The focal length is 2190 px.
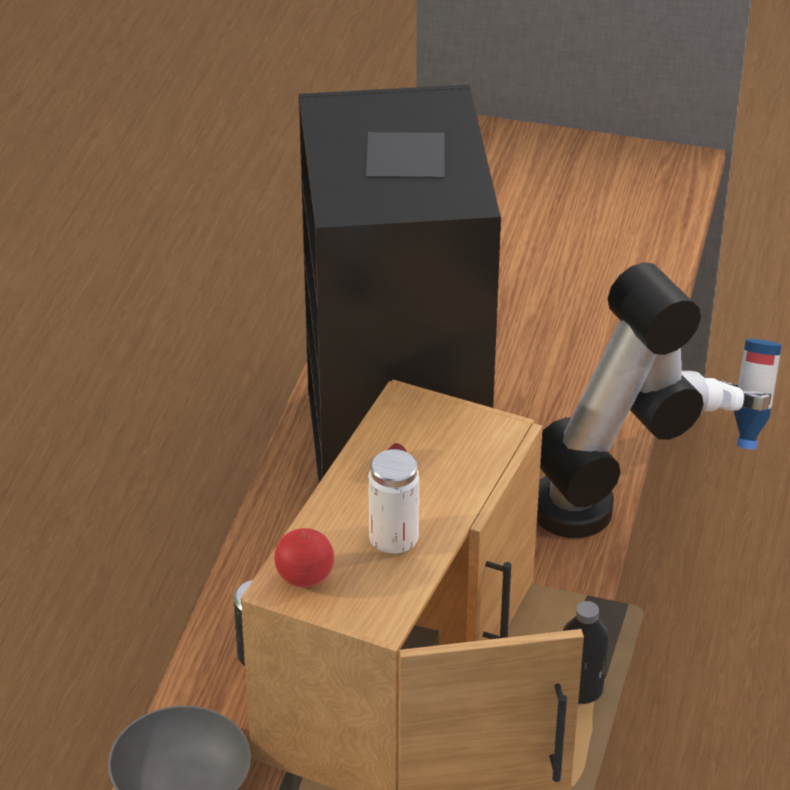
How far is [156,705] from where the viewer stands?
9.894 feet

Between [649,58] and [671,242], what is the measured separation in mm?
370

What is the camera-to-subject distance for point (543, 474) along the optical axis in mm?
3374

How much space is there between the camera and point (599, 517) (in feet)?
10.675

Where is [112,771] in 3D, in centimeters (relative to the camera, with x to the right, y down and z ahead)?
(-37.1, 49.5, 287.4)

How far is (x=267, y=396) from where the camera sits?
4.476 metres

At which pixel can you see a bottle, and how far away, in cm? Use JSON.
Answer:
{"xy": [756, 381], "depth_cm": 332.7}

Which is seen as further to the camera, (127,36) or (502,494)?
(127,36)

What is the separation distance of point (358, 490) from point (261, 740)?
357mm

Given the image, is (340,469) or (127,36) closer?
(340,469)

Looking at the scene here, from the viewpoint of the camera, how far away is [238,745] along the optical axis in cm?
292.1

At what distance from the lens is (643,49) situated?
395.3cm

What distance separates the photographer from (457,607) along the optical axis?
10.324ft

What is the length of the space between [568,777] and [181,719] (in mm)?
527

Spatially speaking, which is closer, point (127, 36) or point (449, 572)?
point (449, 572)

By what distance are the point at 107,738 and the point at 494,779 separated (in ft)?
3.709

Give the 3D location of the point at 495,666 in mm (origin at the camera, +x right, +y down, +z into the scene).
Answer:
(125, 336, 2710)

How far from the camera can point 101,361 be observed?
4562mm
